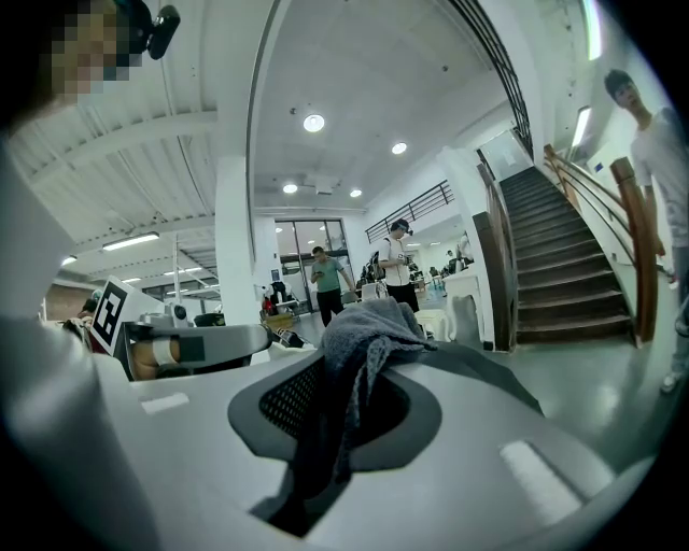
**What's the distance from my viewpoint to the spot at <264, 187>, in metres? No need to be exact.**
Looks like 6.12 metres.

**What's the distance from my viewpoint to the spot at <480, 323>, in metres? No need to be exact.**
Looks like 1.30 metres.

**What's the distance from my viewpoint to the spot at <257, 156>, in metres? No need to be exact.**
Looks like 4.54 metres.

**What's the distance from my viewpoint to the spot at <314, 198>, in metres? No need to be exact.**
Looks like 7.18 metres.

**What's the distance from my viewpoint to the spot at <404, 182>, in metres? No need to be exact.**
Looks like 6.29 metres.

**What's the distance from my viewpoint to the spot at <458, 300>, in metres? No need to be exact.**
Looks like 1.69 metres.

